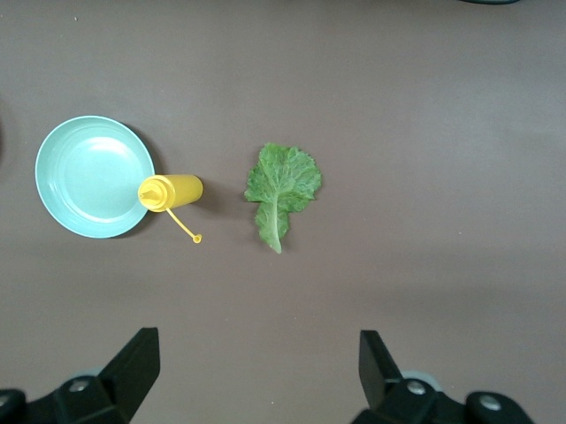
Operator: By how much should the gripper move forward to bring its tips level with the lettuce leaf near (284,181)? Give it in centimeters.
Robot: 39.5
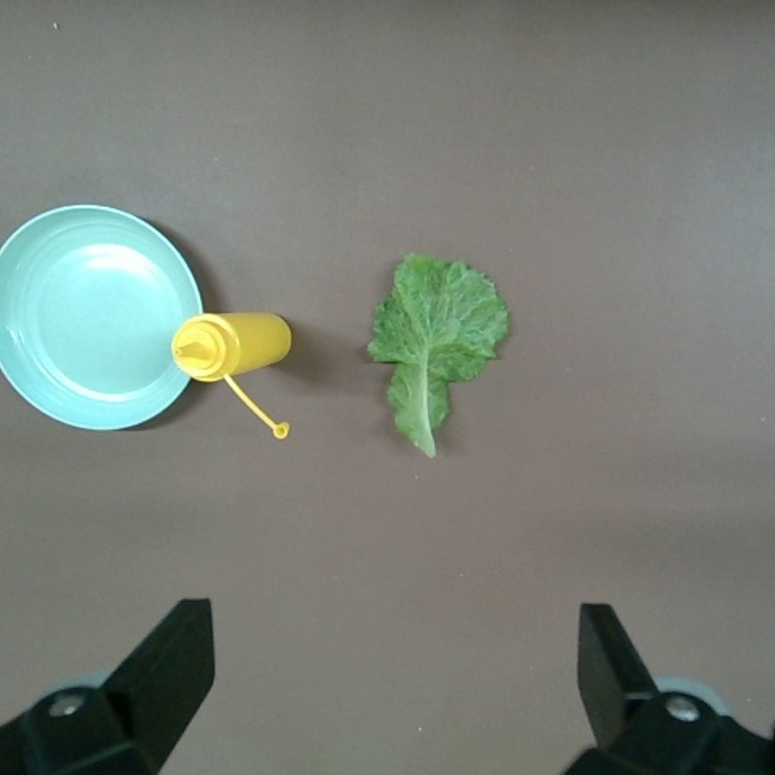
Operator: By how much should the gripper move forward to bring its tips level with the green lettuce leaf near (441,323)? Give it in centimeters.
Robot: 39.3
